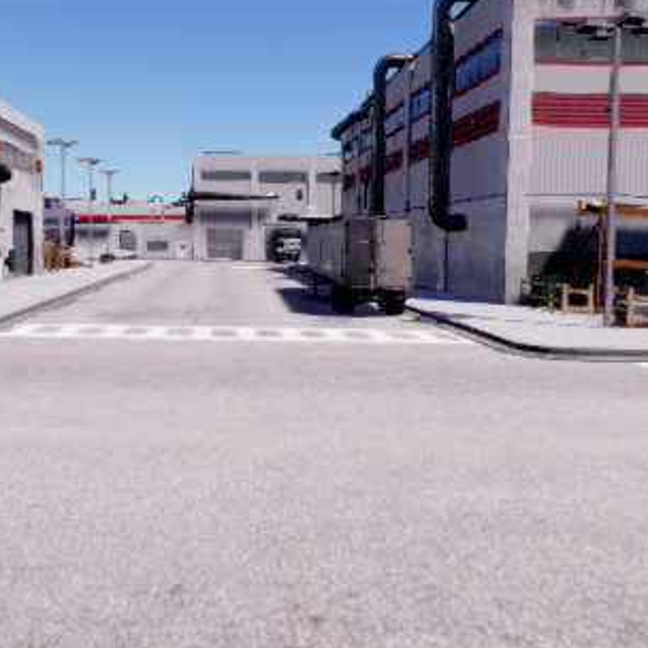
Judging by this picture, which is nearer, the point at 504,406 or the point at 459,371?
the point at 504,406

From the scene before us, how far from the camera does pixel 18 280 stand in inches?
1541

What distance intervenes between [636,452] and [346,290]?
17622 millimetres

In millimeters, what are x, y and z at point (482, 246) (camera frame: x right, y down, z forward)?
(7418, -3938, 34583)

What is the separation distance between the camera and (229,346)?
18.8 m

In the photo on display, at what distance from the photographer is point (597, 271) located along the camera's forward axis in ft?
99.9

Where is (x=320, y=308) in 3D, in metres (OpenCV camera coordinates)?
(-0.34, -0.81, 30.64)

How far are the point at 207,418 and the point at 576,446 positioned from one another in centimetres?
555

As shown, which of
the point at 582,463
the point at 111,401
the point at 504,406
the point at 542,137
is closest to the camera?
the point at 582,463

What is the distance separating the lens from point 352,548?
691 centimetres

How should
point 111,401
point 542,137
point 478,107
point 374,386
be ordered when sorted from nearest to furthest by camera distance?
point 111,401 → point 374,386 → point 542,137 → point 478,107

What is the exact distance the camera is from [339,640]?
537 cm

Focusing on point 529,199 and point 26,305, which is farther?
point 529,199

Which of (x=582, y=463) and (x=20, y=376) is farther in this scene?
(x=20, y=376)

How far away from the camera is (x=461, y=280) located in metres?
37.5

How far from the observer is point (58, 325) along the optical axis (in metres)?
21.8

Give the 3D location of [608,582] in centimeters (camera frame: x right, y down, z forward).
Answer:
(240, 221, 669)

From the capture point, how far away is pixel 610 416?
42.5 ft

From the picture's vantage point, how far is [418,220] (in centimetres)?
4482

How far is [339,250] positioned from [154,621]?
22.9 metres

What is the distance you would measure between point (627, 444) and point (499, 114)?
24.2 meters

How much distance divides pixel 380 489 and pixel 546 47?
92.3 feet

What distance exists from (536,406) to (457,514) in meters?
6.01
